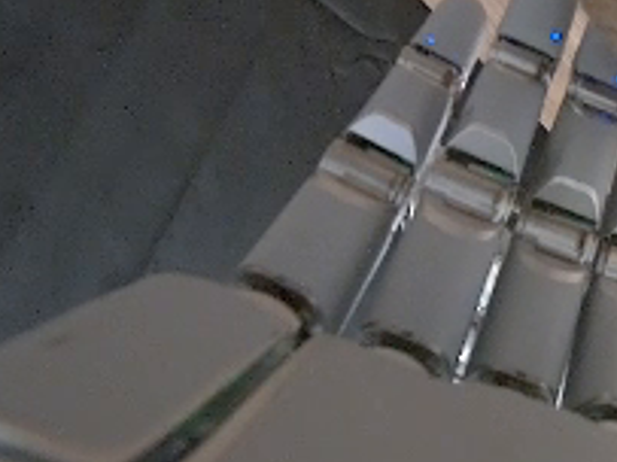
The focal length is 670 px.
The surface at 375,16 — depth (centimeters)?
67.4 centimeters

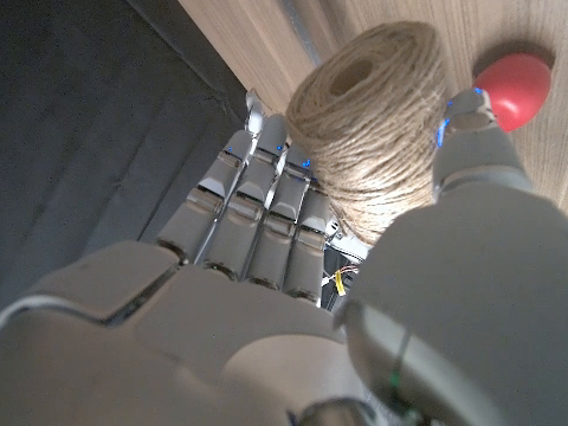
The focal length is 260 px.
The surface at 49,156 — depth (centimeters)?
46.4 centimeters

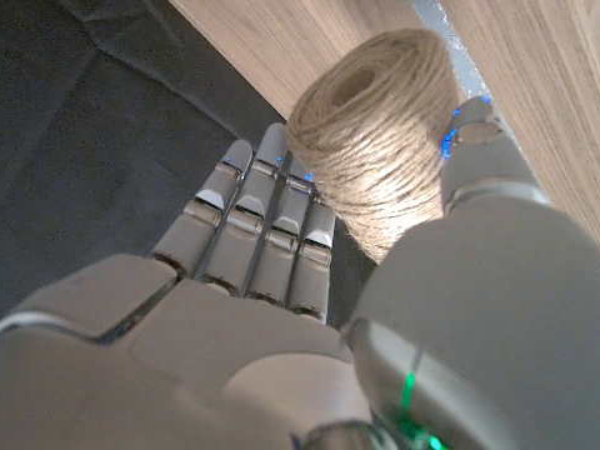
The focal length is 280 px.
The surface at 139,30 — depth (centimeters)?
36.2 centimeters

